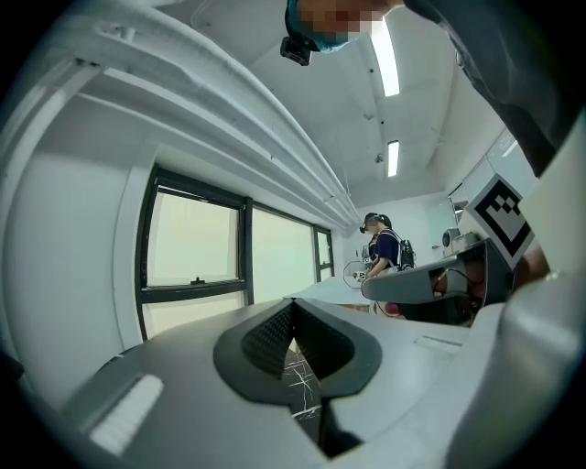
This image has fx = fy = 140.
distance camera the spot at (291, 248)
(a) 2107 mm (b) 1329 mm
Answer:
(a) 2107 mm
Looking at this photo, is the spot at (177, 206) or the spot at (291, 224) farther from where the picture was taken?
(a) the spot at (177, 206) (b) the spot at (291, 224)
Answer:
(b) the spot at (291, 224)
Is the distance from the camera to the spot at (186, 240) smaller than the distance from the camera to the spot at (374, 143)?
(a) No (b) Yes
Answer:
(b) Yes
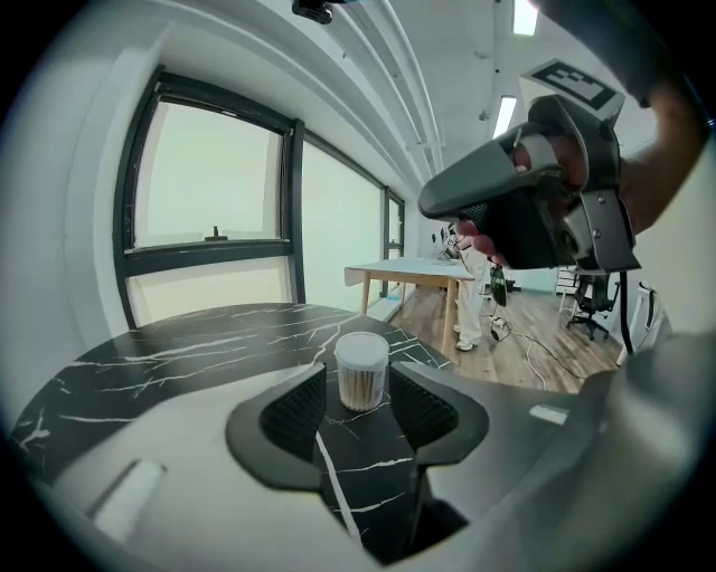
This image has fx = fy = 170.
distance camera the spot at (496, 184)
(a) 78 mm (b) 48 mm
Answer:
(a) 78 mm
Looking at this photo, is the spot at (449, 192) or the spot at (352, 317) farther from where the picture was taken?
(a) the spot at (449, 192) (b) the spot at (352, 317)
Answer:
(b) the spot at (352, 317)
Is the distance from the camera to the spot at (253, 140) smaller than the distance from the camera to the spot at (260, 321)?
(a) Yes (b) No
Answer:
(b) No
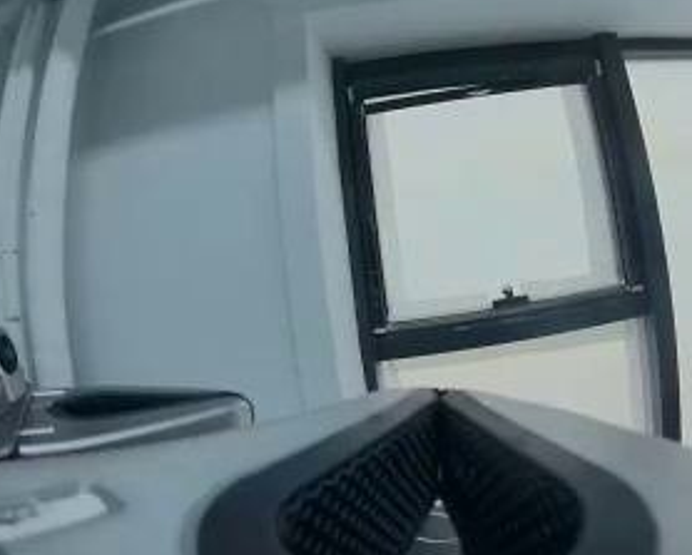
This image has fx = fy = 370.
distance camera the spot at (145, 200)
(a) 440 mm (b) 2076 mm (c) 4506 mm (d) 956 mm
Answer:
(d) 956 mm
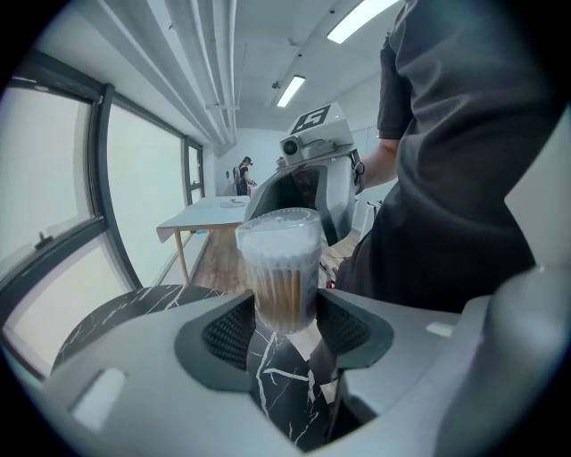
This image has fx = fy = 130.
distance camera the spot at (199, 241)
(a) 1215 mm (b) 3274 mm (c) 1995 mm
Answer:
(c) 1995 mm
